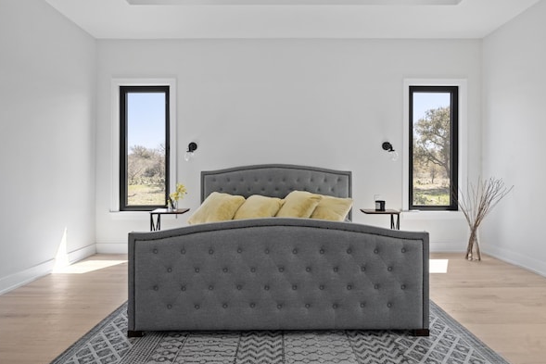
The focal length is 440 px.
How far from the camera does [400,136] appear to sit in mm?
5858

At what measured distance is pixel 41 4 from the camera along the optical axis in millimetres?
4606

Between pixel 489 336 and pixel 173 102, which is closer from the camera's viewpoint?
pixel 489 336

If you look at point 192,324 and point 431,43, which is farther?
point 431,43

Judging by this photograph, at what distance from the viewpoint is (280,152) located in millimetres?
5846

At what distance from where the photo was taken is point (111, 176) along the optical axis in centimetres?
597

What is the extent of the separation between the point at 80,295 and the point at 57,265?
1.27 m

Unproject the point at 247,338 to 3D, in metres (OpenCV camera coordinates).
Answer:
(-0.16, 0.98, 2.78)

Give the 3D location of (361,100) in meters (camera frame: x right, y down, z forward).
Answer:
(1.17, -1.09, 5.85)

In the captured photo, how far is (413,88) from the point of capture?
5953mm

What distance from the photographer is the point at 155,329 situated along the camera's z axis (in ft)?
9.18

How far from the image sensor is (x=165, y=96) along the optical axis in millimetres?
6037

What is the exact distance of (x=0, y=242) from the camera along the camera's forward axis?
4.03 metres

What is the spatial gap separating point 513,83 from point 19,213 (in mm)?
5499

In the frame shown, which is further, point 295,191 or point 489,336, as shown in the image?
point 295,191

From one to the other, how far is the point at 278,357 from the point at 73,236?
12.3ft

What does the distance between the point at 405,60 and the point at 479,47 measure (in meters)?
1.03

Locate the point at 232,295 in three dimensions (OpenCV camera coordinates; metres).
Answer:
(-0.25, 0.71, 2.77)

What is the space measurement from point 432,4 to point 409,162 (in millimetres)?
2062

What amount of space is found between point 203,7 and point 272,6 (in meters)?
0.74

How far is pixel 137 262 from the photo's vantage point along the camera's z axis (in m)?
2.78
